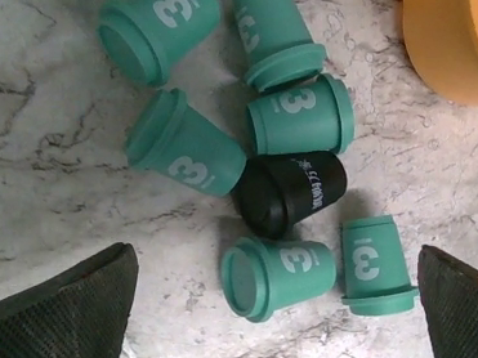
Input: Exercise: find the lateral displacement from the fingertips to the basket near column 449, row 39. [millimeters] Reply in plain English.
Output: The sideways correction needed to align the end effector with the basket near column 449, row 39 is 78 millimeters to the right.
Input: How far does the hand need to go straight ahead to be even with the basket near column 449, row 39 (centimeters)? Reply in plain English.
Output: Looking down the gripper's axis, the fingertips are behind the basket near column 449, row 39 by 10.6 centimeters.
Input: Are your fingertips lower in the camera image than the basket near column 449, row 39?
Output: Yes.
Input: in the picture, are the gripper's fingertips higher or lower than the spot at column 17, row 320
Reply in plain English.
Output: The gripper's fingertips are higher in the picture.
